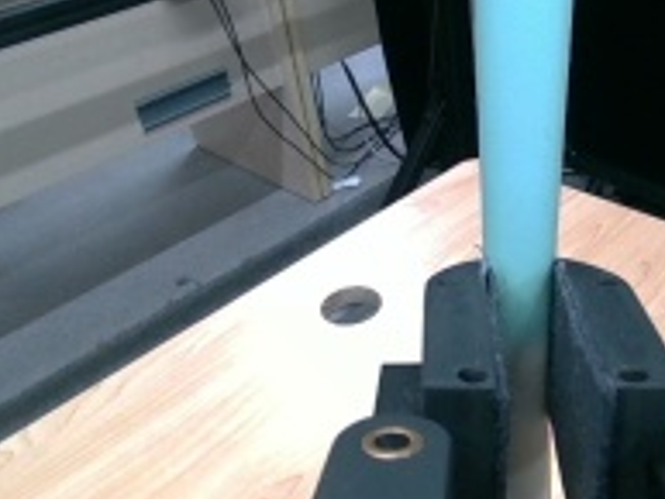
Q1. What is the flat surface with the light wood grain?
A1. It is a tabletop with a round hole in it.

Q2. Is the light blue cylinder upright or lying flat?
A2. Upright.

Q3. camera to the spot at pixel 25,283 distance pls
Round it.
A3. approximately 183 centimeters

Q4. Which is nearer in depth, the spot at pixel 656,108 or the spot seen at 522,77?
A4. the spot seen at 522,77

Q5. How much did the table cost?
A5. Can't tell from the photo.

